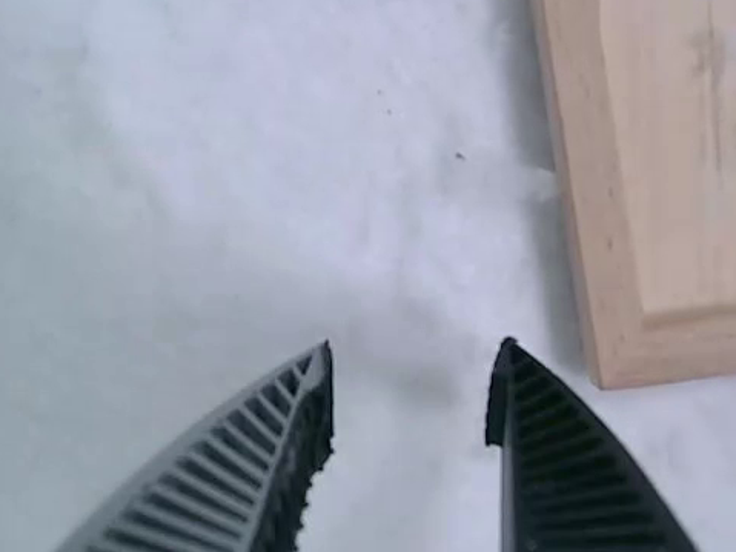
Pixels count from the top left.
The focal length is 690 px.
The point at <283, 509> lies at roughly 98 mm from the camera.
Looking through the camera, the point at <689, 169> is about 134 mm away.
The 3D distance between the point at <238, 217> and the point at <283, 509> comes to 65 mm.
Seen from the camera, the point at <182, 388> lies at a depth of 147 mm.
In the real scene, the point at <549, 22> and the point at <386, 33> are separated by 32 mm, point to point.
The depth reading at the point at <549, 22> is 134 mm.
